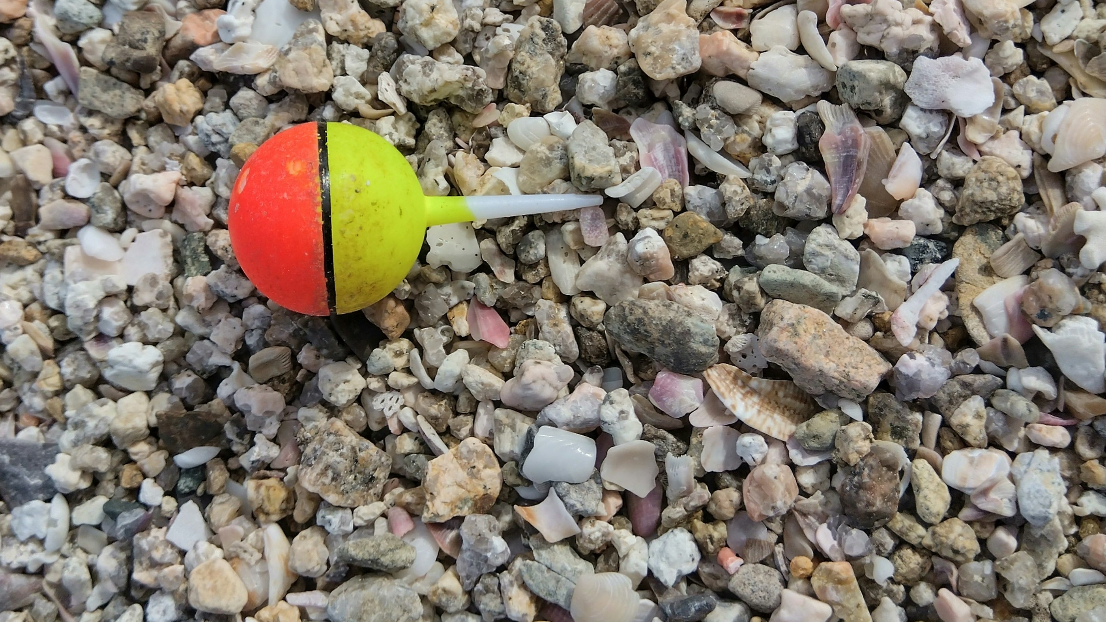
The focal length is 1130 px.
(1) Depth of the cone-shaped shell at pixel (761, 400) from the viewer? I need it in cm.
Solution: Roughly 13 centimeters from the viewpoint.
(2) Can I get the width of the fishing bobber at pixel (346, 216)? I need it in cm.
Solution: 2 centimeters or so.
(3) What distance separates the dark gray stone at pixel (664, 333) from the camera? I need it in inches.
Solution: The dark gray stone at pixel (664, 333) sits about 5 inches away.
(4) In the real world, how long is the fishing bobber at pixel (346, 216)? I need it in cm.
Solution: My estimate is 4 centimeters.
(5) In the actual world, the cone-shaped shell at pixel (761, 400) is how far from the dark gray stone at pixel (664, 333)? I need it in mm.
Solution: About 14 millimeters, straight-line.
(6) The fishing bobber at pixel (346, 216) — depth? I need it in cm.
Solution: Estimated at 12 centimeters.
